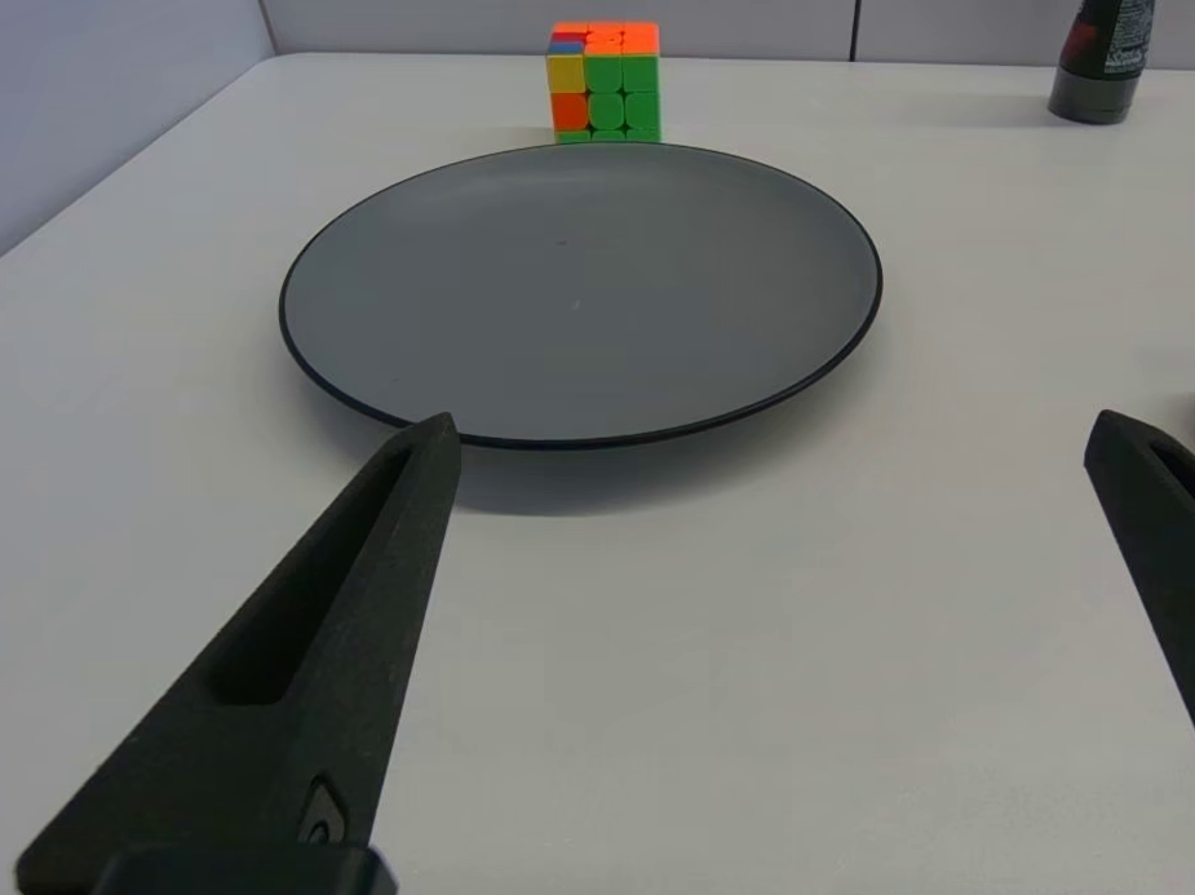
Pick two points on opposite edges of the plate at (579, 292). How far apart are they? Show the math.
True size: about 21.6 cm
Edge pixels: (279, 306), (880, 287)
Size in the image = sqrt((880 - 279)^2 + (306 - 287)^2) = 601 px
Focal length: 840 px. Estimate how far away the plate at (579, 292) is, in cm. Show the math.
Depth = focal length * true size / size in the image = 840 * 21.6 / 601 = 30.2 cm
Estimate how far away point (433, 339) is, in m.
0.306
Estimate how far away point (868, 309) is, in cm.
29.9
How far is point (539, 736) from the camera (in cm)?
19.7
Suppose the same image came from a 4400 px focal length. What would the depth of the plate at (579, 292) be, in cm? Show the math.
Depth = focal length * true size / size in the image = 4400 * 21.6 / 601 = 158.1 cm
